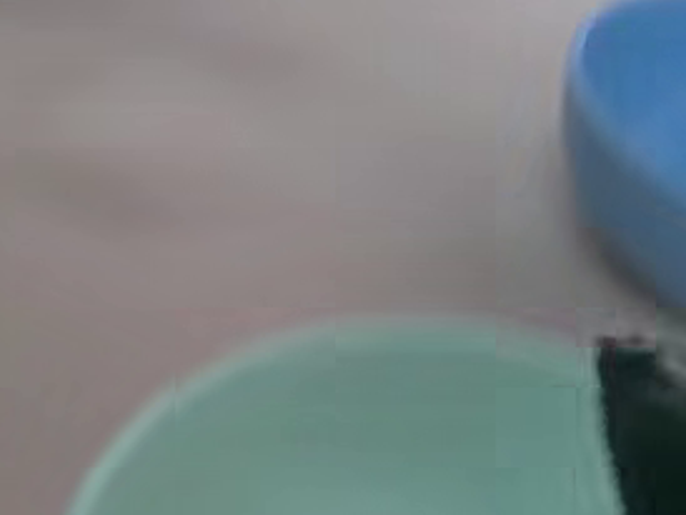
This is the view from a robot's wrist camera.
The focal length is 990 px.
Along the camera's viewing axis, pixel (153, 418) is 16.3 cm out.
The z-distance from the camera to pixel (229, 373) is 17.2 cm.
The camera's distance to pixel (522, 213) is greater than its distance to pixel (647, 183) by 6.2 cm.
Measured from the camera, pixel (672, 403) is 9.2 cm away.
Pixel (572, 111) appears at a camera distance of 27.8 cm.
